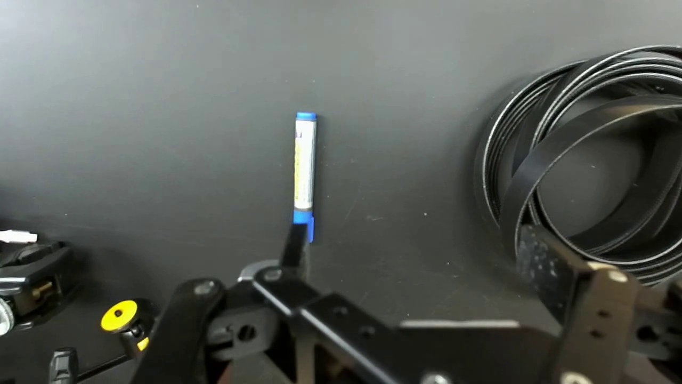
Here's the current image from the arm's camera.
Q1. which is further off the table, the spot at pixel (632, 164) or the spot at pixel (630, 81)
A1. the spot at pixel (630, 81)

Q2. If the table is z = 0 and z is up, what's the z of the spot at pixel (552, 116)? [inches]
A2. ~2.2 inches

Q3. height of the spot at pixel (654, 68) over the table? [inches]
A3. ~1.6 inches

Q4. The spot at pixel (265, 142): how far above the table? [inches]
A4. ~0.0 inches

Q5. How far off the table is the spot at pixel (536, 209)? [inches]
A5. ~2.5 inches

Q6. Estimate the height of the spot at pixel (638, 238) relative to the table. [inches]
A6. ~1.2 inches

